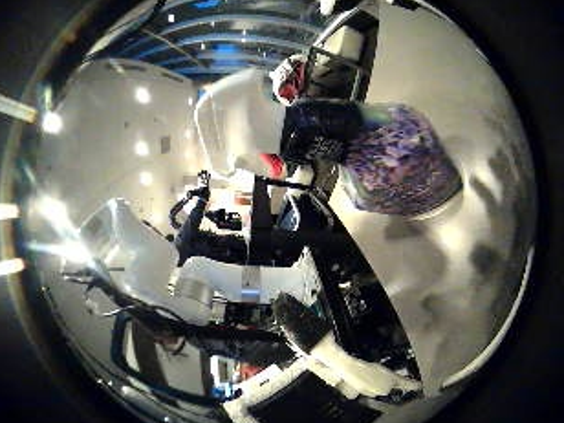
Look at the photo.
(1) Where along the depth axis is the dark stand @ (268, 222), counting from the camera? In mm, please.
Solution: 660 mm
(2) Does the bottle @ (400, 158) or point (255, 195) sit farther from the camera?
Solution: point (255, 195)
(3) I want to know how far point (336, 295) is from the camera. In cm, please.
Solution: 26 cm
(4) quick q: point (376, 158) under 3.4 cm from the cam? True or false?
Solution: false
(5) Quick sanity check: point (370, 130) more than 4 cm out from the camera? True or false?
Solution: true
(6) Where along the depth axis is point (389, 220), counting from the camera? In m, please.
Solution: 0.20 m
